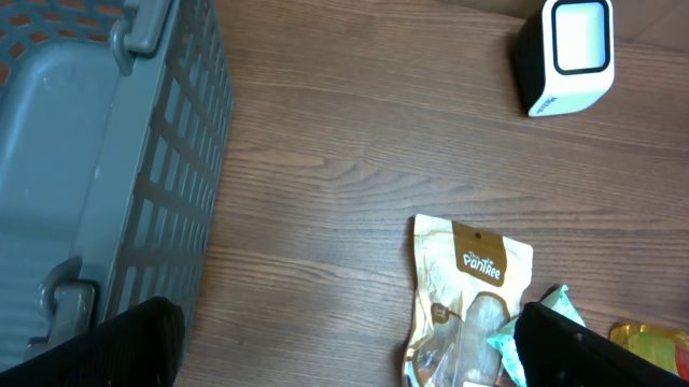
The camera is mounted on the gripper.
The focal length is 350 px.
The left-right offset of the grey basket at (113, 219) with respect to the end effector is ten centimetres left.
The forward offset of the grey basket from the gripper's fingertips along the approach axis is six centimetres.
